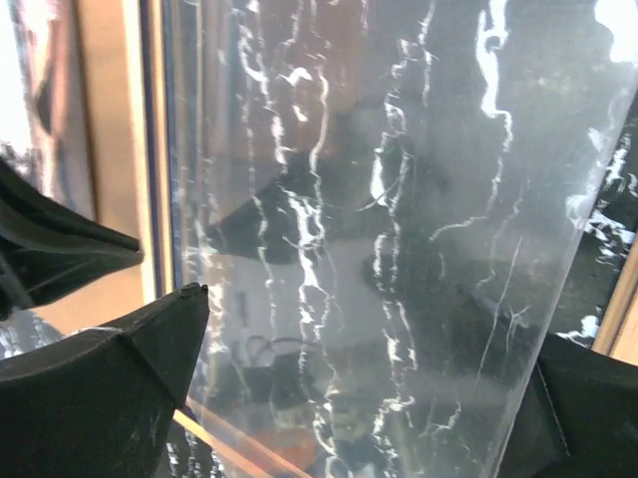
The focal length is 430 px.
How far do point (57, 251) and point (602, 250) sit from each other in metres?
0.316

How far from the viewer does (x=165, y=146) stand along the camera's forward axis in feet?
1.082

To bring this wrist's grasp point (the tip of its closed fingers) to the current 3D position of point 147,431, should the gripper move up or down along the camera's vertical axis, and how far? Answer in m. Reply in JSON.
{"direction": "down", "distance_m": 0.027}

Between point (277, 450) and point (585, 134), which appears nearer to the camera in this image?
point (585, 134)

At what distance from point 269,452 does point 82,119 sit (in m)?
0.324

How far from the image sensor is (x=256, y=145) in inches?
11.04

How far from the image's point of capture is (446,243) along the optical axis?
0.223m

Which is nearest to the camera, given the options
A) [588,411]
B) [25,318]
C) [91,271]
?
[588,411]

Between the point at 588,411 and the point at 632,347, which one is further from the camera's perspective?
the point at 632,347

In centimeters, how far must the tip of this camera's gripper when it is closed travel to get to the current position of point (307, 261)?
13.2

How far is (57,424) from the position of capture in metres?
0.074

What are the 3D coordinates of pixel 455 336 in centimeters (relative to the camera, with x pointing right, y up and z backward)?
(7.5, -5.4, -23.4)

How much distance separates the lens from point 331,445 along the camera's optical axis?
12.43 inches

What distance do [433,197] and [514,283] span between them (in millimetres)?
59

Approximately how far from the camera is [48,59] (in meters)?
0.388

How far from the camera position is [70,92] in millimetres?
381

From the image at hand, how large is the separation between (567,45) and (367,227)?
5.10 inches

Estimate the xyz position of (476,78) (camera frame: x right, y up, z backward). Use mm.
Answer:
(72, 74, -193)

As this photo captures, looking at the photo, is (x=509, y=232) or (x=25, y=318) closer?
(x=509, y=232)

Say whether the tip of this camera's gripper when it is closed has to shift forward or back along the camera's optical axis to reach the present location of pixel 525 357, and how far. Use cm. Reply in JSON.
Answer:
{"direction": "back", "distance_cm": 6.7}

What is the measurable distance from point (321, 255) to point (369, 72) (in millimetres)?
112

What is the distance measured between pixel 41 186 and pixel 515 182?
0.460m

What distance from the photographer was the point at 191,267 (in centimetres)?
35.3

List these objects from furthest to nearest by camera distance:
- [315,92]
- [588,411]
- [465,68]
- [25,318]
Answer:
[25,318]
[315,92]
[465,68]
[588,411]

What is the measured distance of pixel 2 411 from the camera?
0.205 feet

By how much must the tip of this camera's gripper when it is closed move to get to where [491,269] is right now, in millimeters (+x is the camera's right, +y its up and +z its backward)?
(85, 4, -62)

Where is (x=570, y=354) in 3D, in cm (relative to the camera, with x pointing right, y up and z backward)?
(5.0, -2.3, -8.2)
